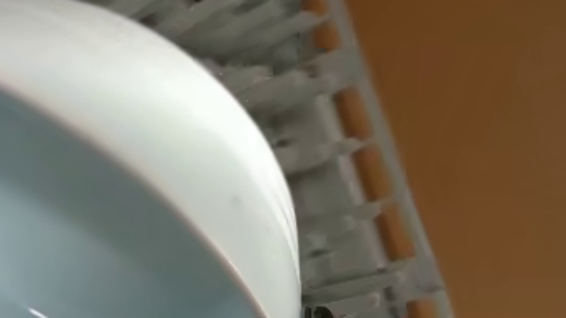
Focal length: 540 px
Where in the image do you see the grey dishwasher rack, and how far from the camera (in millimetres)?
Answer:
x=368, y=168, 472 millimeters
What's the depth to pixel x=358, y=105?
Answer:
~473 millimeters.
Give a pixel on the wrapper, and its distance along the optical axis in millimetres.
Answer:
Not in this picture.
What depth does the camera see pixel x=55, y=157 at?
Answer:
~135 millimeters.
